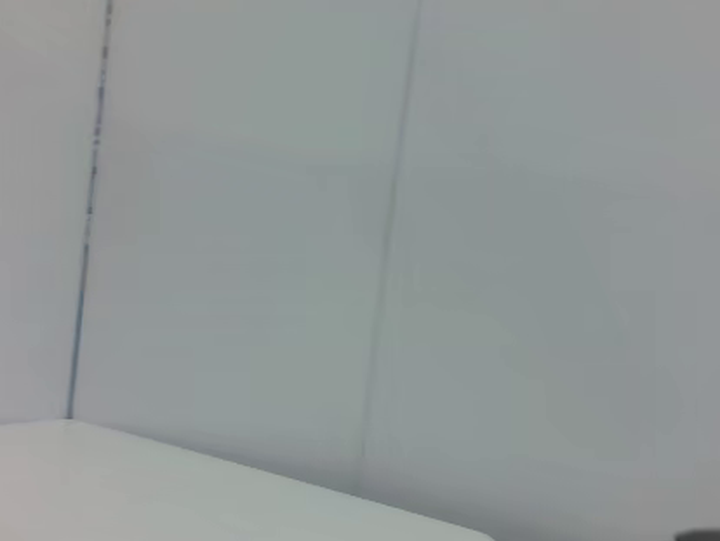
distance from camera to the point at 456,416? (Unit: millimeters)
~1002mm
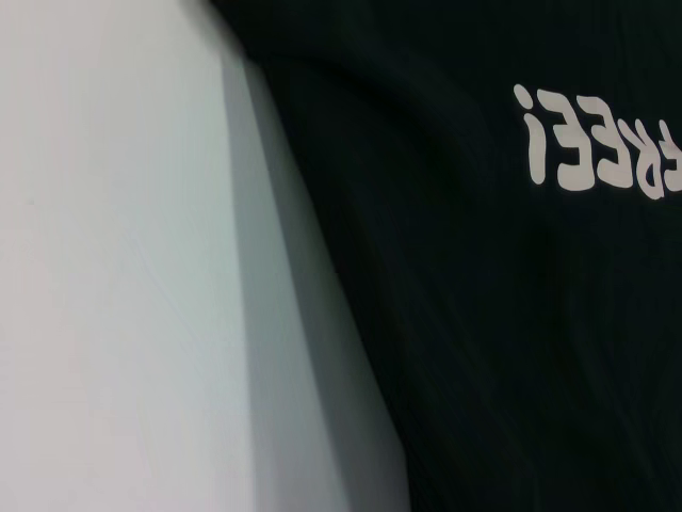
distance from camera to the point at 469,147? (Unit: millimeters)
~264mm
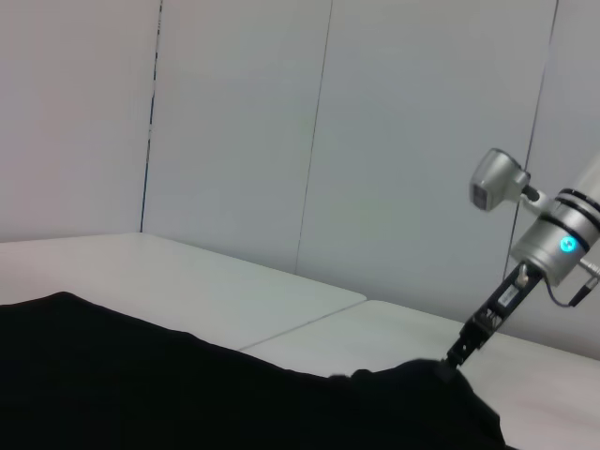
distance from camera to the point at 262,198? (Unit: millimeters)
~1093mm
